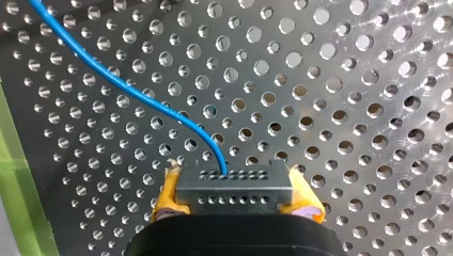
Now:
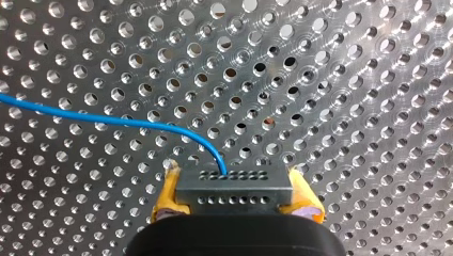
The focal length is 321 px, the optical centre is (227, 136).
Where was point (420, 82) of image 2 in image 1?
out of view
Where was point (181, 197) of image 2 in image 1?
moved
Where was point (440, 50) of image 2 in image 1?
out of view
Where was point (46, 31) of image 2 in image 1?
[309, 75]
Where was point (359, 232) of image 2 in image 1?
out of view
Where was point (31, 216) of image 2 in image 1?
out of view
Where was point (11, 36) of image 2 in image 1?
[268, 82]
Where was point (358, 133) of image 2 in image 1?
out of view
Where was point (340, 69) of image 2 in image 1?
out of view
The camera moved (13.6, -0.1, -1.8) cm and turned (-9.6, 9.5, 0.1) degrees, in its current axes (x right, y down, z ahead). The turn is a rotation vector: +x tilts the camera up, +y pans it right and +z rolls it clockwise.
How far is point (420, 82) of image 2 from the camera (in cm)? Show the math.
In image 1: out of view, so can't triangulate
Estimated depth ~ 21.1 cm
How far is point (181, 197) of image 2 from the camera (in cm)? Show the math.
In image 1: it moved, so can't triangulate
Estimated depth ~ 11.2 cm
